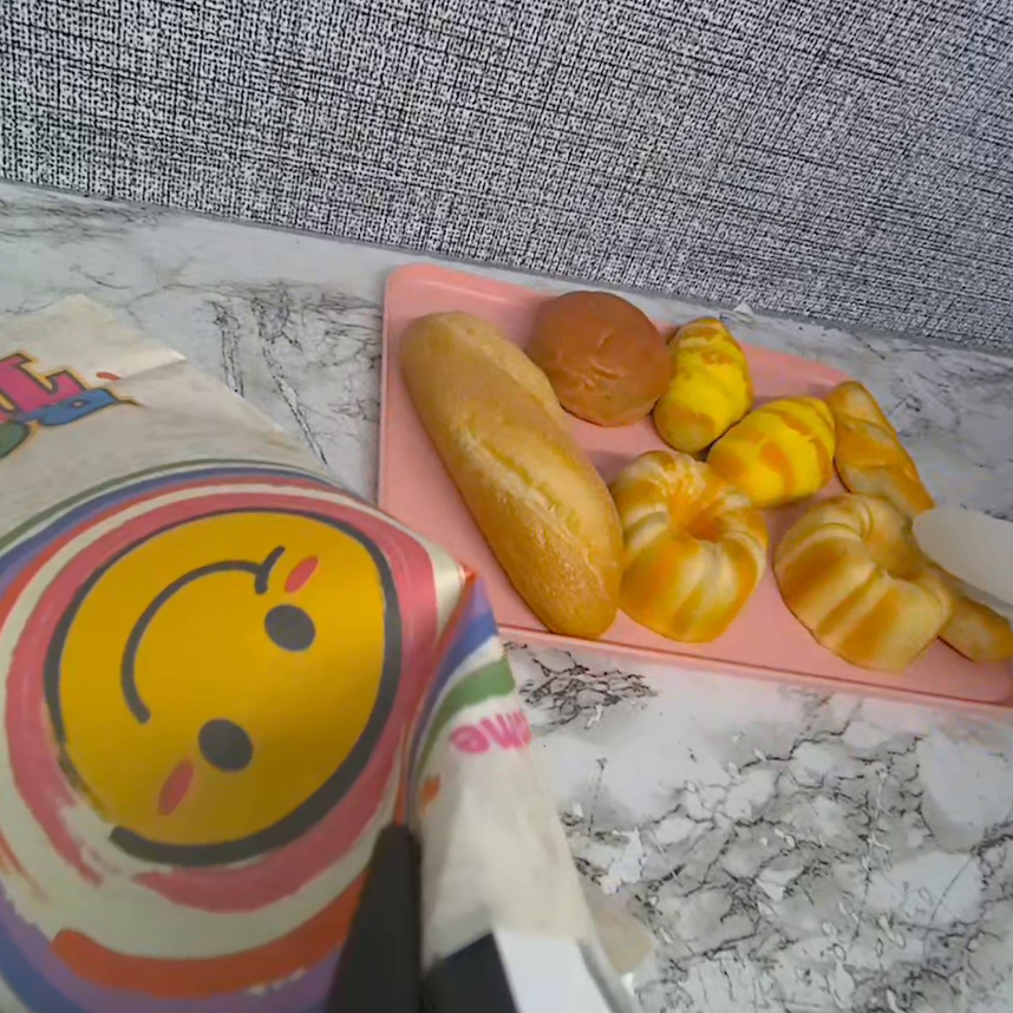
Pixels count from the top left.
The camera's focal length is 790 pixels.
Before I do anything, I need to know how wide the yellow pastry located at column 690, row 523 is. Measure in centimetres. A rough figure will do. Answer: 7 cm
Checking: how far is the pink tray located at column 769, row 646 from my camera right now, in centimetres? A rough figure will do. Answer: 42 cm
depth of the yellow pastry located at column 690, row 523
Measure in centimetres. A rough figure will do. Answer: 43 cm
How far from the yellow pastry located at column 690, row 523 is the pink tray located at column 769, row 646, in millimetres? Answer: 72 mm
